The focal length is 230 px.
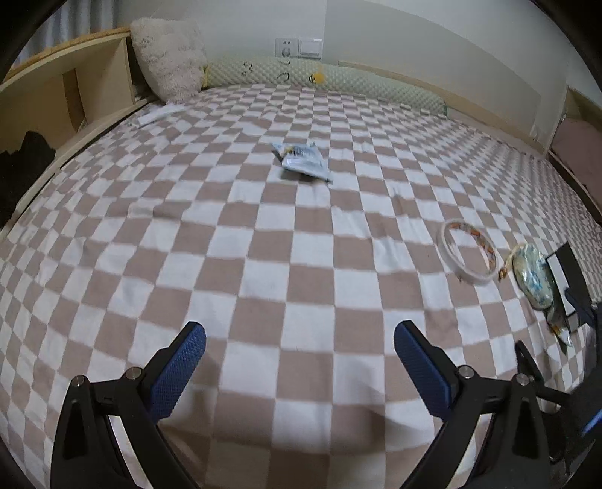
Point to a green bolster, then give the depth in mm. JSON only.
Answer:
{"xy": [338, 82], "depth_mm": 574}

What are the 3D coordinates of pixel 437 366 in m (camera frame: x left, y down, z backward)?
(-0.052, 0.041, -0.068)

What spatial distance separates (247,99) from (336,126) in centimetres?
27.4

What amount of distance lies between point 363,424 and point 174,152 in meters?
0.404

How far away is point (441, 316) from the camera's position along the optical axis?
0.541 ft

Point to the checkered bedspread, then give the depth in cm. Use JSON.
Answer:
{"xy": [263, 263], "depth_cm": 19.4}

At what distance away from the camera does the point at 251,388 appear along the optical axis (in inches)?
5.19

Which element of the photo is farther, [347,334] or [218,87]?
[218,87]

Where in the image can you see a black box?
(572, 285)

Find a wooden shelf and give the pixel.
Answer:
(56, 98)

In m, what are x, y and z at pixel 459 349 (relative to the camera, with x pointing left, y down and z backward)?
(-0.134, 0.076, -0.145)

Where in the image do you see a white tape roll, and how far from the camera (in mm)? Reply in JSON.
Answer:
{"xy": [468, 256], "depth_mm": 207}

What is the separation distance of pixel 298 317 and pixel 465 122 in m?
1.031

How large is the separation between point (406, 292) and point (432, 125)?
1.990 feet

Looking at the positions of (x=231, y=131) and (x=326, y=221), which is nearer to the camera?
(x=326, y=221)

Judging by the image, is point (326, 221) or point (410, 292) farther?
point (326, 221)

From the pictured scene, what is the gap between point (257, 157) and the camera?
297 millimetres

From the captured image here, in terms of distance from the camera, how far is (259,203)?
0.782 feet

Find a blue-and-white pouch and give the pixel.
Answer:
(532, 276)

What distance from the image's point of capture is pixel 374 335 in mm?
158

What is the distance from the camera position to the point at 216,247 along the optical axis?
7.89 inches

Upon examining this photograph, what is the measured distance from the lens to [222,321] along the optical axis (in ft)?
0.523

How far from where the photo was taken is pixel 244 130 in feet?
1.173
